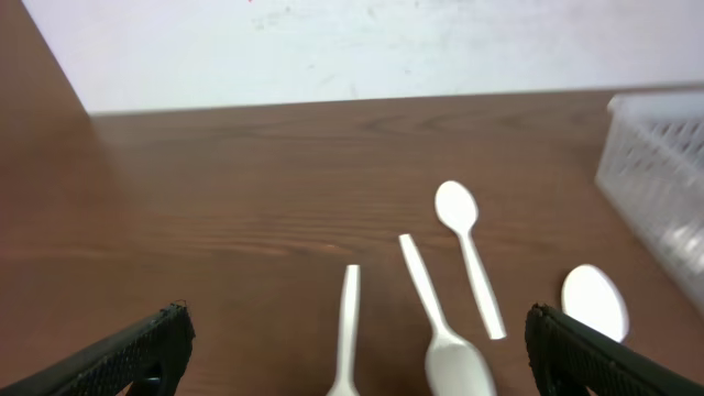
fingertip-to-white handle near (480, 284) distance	22.3 centimeters
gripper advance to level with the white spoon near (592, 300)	13.2 centimeters
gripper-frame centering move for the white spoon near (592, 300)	17.6 centimeters to the right and 11.1 centimeters down
